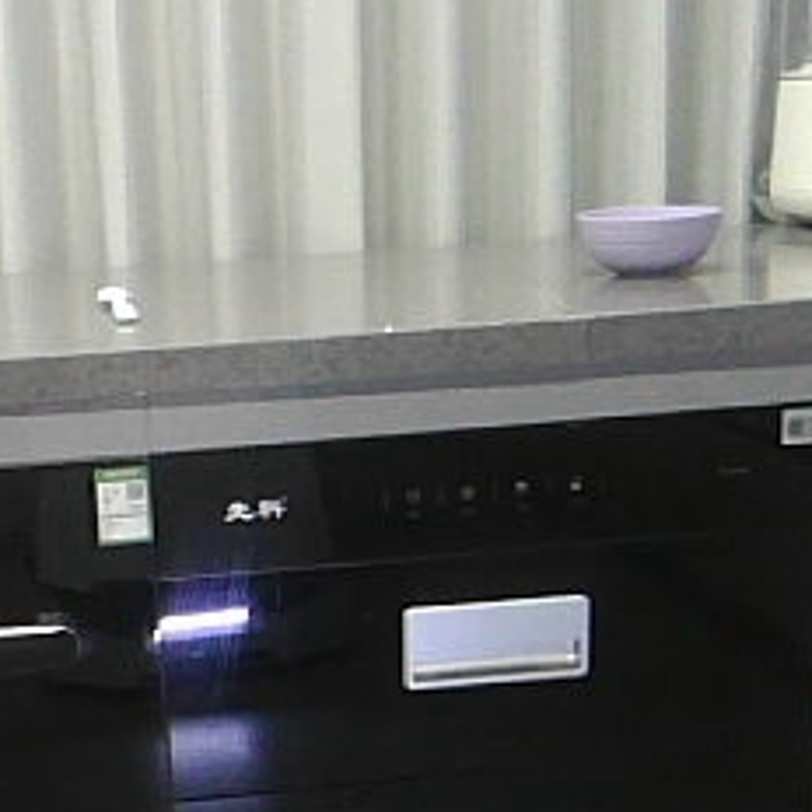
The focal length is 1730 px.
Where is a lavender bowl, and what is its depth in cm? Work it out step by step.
Location: (645, 236)
Edges: (583, 245), (712, 238)
Size in pixels = sqrt((712 - 583)^2 + (245 - 238)^2) = 129 px
Actual size ≈ 11.4 cm
Depth = focal length * actual size / size in pixels = 1730 * 11.4 / 129 = 152.9 cm
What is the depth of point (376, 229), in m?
2.026
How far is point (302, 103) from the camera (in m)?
1.974
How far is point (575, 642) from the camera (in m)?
1.498
